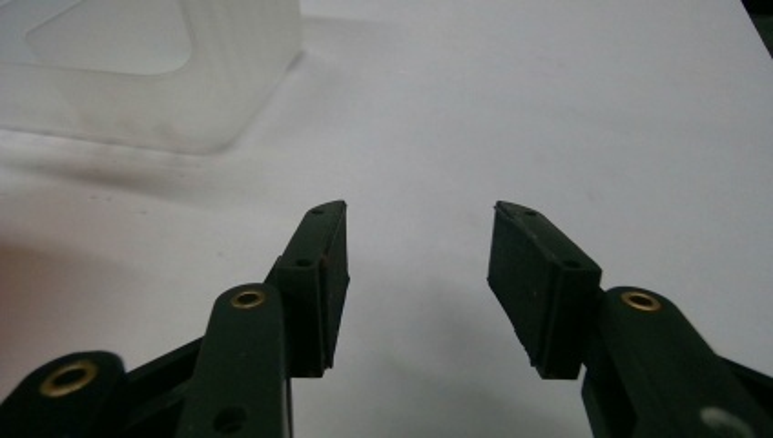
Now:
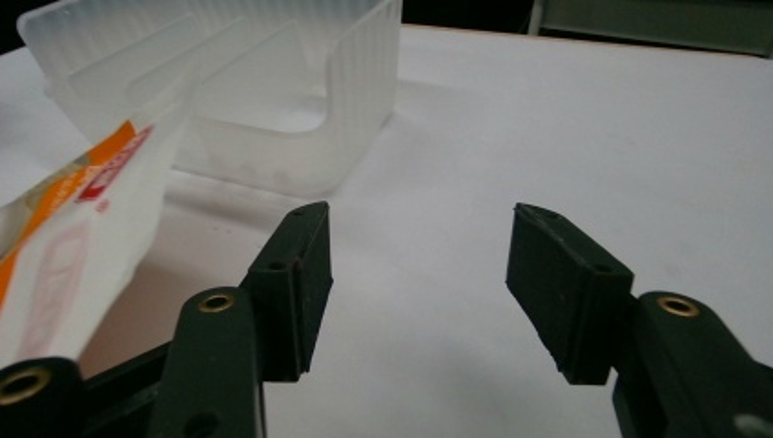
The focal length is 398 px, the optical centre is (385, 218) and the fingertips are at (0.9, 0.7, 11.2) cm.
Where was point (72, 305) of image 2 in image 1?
out of view
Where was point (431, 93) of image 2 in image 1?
[346, 30]
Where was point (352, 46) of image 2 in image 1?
out of view
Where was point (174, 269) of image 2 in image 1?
[46, 247]
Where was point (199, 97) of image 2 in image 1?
[47, 42]
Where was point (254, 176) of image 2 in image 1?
[134, 133]
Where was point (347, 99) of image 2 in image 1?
[226, 40]
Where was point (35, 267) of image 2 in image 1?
out of view
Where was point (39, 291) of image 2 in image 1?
out of view
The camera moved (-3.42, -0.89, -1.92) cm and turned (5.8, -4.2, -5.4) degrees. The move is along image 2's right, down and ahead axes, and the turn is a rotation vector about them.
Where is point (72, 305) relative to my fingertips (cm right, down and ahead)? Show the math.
Same point in image 1: out of view, so can't triangulate
Depth by eye ~ 11.9 cm
Right of the camera = (x - centre x) * depth / focal length = (72 - 385) * 11.9 / 398 = -9.4 cm
Down from the camera = (y - centre y) * depth / focal length = (305 - 218) * 11.9 / 398 = 2.6 cm
From the fingertips = (right, down, depth) - fingertips = (-9.4, 2.6, 11.9) - (0.9, 0.7, 11.2) = (-10.3, 1.9, 0.7) cm
Between the fingers? no
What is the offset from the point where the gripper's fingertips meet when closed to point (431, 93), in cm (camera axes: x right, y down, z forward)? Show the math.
Same point in image 1: (346, 30)
Lens distortion: small
With the camera's turn undone = (346, 30) rotated by (-5.8, 4.2, 5.4) degrees = (391, 76)
Disparity in x = 391 - 431 = -40 px
Pixels from centre = 391 - 385 = 6 px
Depth = (focal length * move right - pixels from centre * move ahead) / disparity = (398 * (-3.42) - 6 * (-1.92)) / (-40) = (-1361.16 - (-11.52)) / (-40) = -1349.64 / (-40) = 33.7 cm
Right of the camera = (x - centre x) * depth / focal length = (431 - 385) * 33.7 / 398 = 3.9 cm
Down from the camera = (y - centre y) * depth / focal length = (93 - 218) * 33.7 / 398 = -10.6 cm
From the fingertips = (right, down, depth) - fingertips = (3.9, -10.6, 33.7) - (0.9, 0.7, 11.2) = (3.0, -11.3, 22.5) cm
Between the fingers? no
